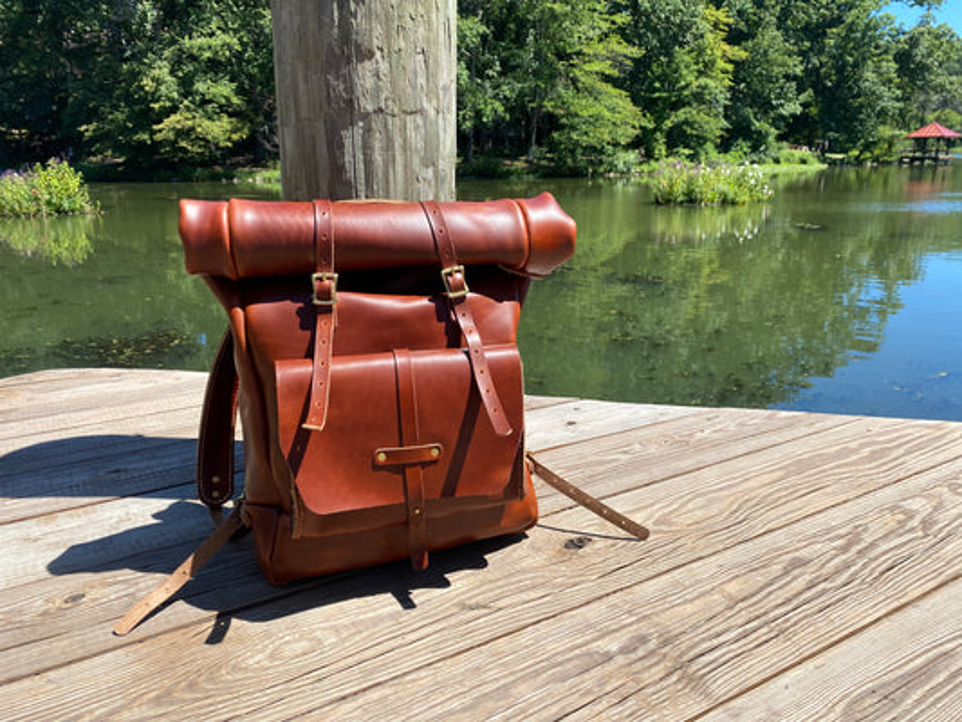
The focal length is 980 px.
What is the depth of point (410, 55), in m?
1.265
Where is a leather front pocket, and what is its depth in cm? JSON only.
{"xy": [387, 444], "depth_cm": 104.3}
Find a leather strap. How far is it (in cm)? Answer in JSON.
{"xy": [466, 316], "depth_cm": 109.8}
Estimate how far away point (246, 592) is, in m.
1.107
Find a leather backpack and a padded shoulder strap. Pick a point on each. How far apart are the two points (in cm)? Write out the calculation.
Leather backpack: pixel (369, 378), depth ≈ 103.7 cm
Padded shoulder strap: pixel (219, 430), depth ≈ 121.4 cm
Gap in the image plane ≈ 21.6 cm
Depth gap = 121.4 - 103.7 = 17.7 cm
Distance = √(gap in the image plane² + depth gap²) = √(21.6² + 17.7²) = 27.9 cm
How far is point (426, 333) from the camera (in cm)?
109.2
